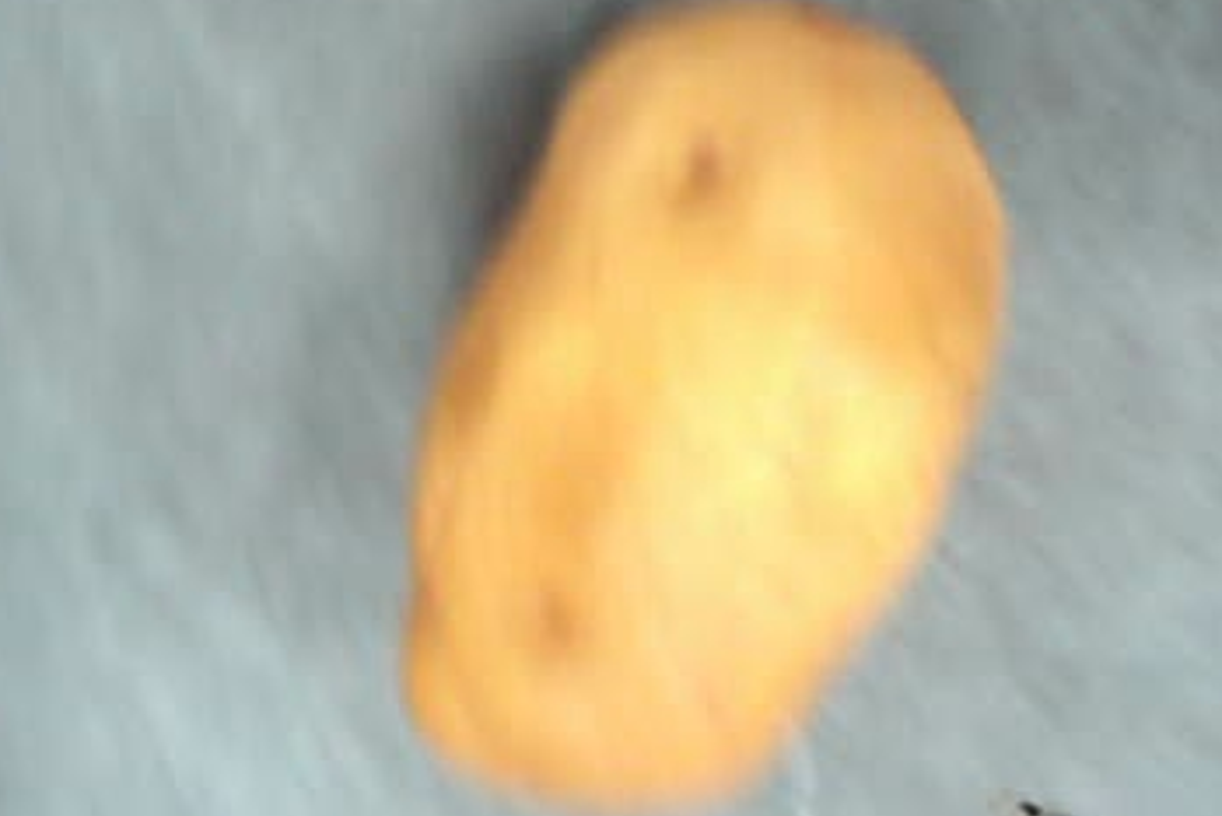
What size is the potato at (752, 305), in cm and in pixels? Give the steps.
Actual size ≈ 9.5 cm
Edges: (523, 793), (881, 33)
Apparent size = √((881 - 523)² + (793 - 33)²) = 840 px
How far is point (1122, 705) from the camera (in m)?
0.214
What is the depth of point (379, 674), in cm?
24.5
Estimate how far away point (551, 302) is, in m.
0.170
